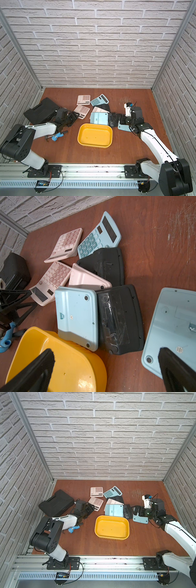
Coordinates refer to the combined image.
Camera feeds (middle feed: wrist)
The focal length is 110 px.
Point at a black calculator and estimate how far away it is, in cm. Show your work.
Position in the image: (118, 319)
Edge pixels: (98, 322), (141, 318)
Apparent size = √((141 − 98)² + (322 − 318)²) = 43 px
Actual size ≈ 8.4 cm
Distance from the camera = focal length × actual size / apparent size = 110 × 8.4 / 43 = 21.5 cm
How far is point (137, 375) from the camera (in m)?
0.201
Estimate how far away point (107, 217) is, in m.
0.305
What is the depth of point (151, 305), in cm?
22.6
